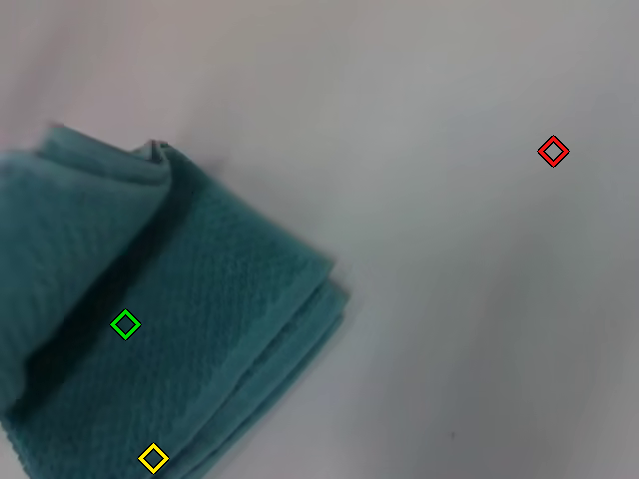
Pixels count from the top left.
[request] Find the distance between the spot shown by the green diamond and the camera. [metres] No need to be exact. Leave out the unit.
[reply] 0.14
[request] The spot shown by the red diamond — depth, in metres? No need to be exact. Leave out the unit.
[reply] 0.14
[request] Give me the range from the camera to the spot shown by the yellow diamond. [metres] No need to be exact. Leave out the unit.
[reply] 0.13
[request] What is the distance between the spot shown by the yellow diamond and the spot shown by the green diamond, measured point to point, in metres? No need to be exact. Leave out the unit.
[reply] 0.03
